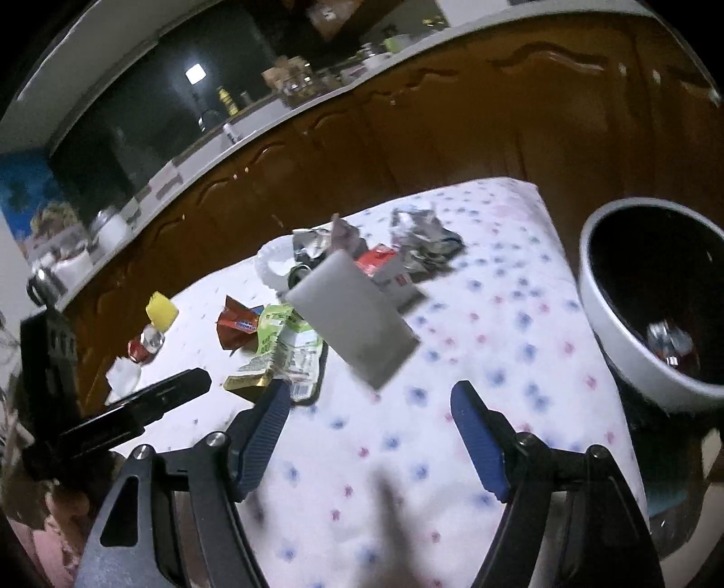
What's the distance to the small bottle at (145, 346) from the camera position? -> 16.5 in
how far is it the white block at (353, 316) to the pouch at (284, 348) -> 3.7 in
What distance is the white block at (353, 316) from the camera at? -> 7.1 in
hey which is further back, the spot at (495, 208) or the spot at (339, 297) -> the spot at (495, 208)
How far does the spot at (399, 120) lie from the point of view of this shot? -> 39.7 in
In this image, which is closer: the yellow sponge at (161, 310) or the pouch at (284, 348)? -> the pouch
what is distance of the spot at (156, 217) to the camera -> 44.1 in
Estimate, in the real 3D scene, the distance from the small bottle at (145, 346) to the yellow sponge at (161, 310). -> 4.0 in
